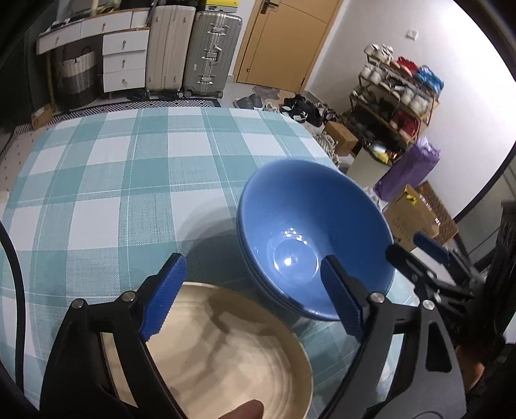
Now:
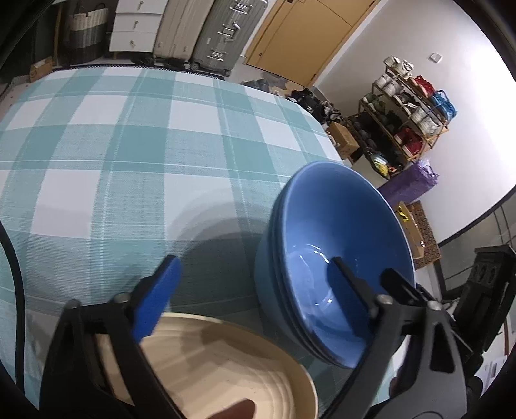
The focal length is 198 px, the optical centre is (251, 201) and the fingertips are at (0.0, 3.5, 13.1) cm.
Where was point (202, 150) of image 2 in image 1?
[198, 170]
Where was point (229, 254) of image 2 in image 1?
[227, 246]
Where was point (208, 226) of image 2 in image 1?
[208, 227]
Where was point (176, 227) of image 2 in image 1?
[183, 230]
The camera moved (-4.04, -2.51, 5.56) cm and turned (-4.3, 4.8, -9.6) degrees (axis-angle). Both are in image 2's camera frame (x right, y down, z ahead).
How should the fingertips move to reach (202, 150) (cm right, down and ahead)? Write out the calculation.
Match in image 1: (198, 170)
Lens distortion: small
Corrected for the turn = (198, 170) rotated by (4.3, -4.8, 9.6) degrees = (186, 143)
Shift in x = 186 − 202 = -16 px
Pixels from centre = 186 − 251 = -65 px
Depth = (focal length × move right − pixels from centre × move ahead) / shift = (198 × (-4.04) − (-65) × 5.56) / (-16) = (-799.92 − (-361.4)) / (-16) = -438.52 / (-16) = 27.4 cm
Right of the camera ≈ -7.2 cm
Down from the camera ≈ -7.4 cm
Offset = (right, down, depth) − fingertips = (-7.2, -7.4, 27.4) − (0.0, 3.5, 13.1) = (-7.2, -10.9, 14.3) cm
Between the fingers? no
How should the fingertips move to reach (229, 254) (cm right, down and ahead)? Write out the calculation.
Match in image 1: (227, 246)
Lens distortion: small
Corrected for the turn = (227, 246) rotated by (4.3, -4.8, 9.6) degrees = (204, 225)
Shift in y = 225 − 254 = -29 px
Pixels from centre = 225 − 201 = 24 px
Depth = (focal length × move down − pixels from centre × move ahead) / shift = (198 × (-2.51) − 24 × 5.56) / (-29) = (-496.98 − 133.44) / (-29) = -630.42 / (-29) = 21.7 cm
Right of the camera = (x − centre x) × depth / focal length = (229 − 251) × 21.7 / 198 = -2.4 cm
Down from the camera = (y − centre y) × depth / focal length = (254 − 201) × 21.7 / 198 = 5.8 cm
Offset = (right, down, depth) − fingertips = (-2.4, 5.8, 21.7) − (0.0, 3.5, 13.1) = (-2.4, 2.3, 8.6) cm
Between the fingers? no
